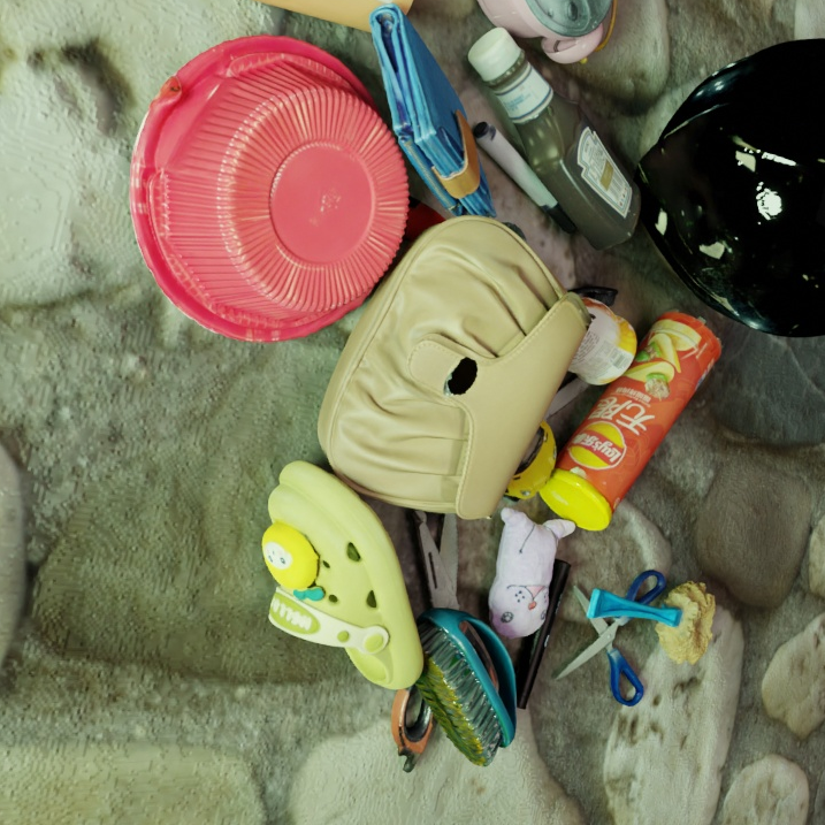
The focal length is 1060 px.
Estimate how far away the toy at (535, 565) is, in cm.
88.2
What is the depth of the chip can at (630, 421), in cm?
93.7
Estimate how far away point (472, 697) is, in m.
0.785
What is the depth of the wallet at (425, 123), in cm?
71.0
